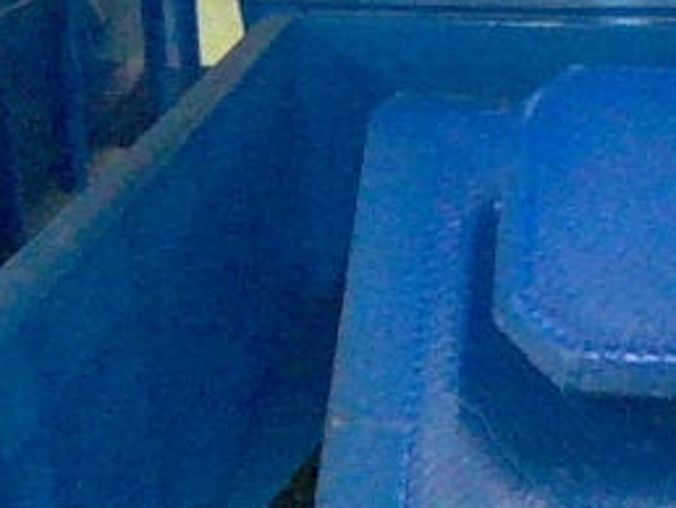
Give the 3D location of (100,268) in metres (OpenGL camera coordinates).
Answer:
(-0.059, -0.004, -0.283)

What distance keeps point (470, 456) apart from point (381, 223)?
18 mm

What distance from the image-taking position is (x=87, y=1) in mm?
746

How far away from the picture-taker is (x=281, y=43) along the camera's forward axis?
525 mm

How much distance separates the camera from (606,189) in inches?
2.50

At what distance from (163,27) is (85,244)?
2.110 ft

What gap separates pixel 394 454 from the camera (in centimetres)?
6.4

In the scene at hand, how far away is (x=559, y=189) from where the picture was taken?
0.064 meters

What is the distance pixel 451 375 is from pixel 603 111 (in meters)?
0.021

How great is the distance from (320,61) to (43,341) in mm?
331

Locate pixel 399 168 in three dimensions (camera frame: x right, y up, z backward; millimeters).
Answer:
(4, 6, -75)

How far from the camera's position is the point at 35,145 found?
679 mm

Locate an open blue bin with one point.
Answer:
(6,496)

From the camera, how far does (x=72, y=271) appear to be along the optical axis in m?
0.266

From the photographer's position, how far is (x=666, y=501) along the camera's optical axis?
0.060m
